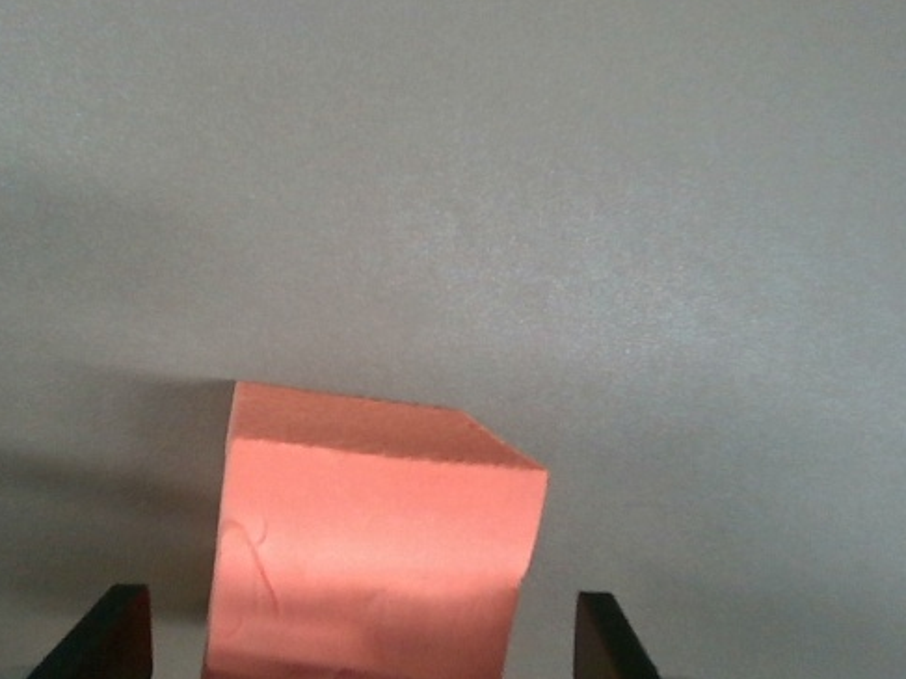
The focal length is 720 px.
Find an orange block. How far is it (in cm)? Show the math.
Location: (376, 532)
Opposite edges: (214, 574), (514, 607)
Apparent size = √((514 − 214)² + (607 − 574)²) = 302 px
Physical size ≈ 5.4 cm
Distance = focal length × physical size / apparent size = 720 × 5.4 / 302 = 12.9 cm
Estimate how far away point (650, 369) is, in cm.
19.6
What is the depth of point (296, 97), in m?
0.17
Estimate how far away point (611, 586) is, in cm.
20.3
